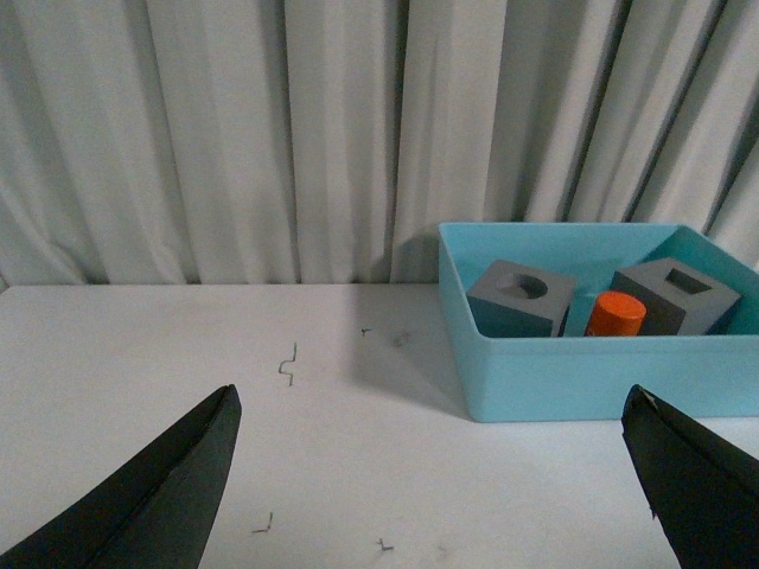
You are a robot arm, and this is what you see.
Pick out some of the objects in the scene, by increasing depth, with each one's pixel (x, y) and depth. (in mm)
- orange cylinder: [613, 313], 437 mm
- gray block with hole: [509, 300], 460 mm
- gray block with hole: [680, 299], 471 mm

